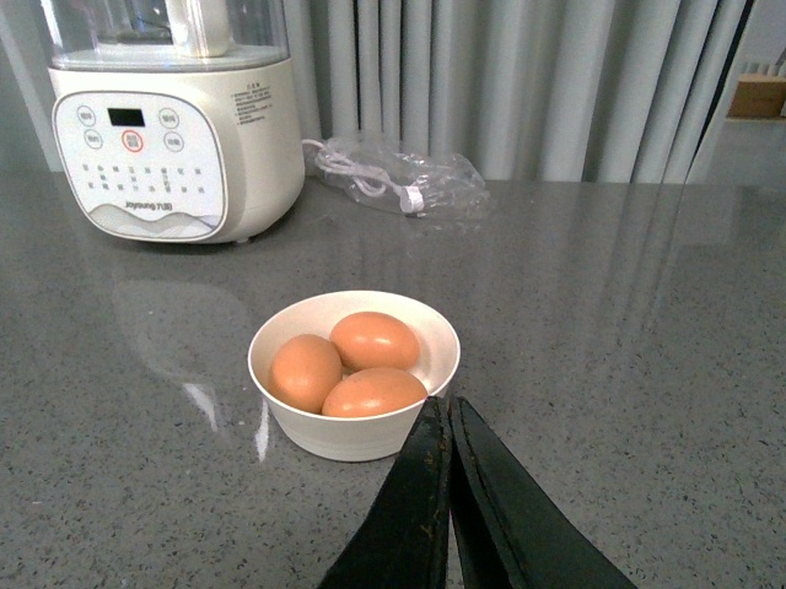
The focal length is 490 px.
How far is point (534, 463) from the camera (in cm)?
26.4
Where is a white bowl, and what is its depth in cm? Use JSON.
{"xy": [359, 438], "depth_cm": 24.0}
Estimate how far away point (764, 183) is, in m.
0.696
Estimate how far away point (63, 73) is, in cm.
39.7
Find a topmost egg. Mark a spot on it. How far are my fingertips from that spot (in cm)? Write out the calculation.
Where the fingertips would meet: at (432, 410), depth: about 10.0 cm
Topmost egg: at (370, 338), depth: about 29.7 cm
Forward = object depth - fingertip depth = 29.7 - 10.0 = 19.7 cm
Right of the fingertips: about -2.2 cm
Down from the fingertips: about 0.0 cm
Total distance = sqrt(forward^2 + right^2 + down^2) = sqrt(19.7^2 + (-2.2)^2 + 0.0^2) = 19.8 cm
